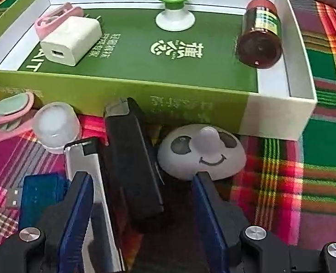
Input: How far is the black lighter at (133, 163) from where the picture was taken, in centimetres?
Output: 12.7
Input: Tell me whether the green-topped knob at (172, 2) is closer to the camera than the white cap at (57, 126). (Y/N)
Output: N
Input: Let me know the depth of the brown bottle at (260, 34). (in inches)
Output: 6.6
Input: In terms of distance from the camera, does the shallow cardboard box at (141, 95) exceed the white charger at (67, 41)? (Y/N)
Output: N
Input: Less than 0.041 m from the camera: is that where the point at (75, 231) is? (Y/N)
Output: N
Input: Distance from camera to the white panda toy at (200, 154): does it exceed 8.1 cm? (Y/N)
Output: Y
